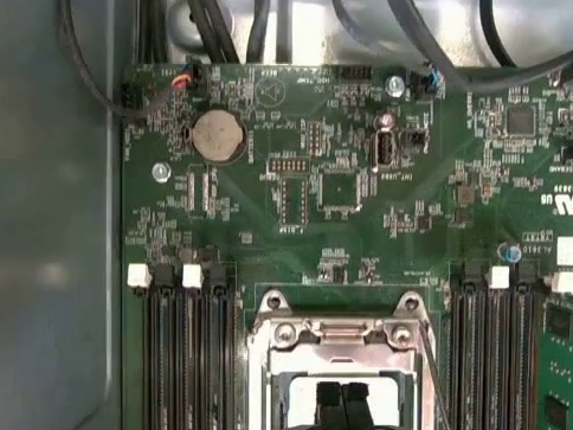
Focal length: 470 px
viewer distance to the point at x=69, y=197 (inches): 6.4
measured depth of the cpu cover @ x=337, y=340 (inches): 7.2
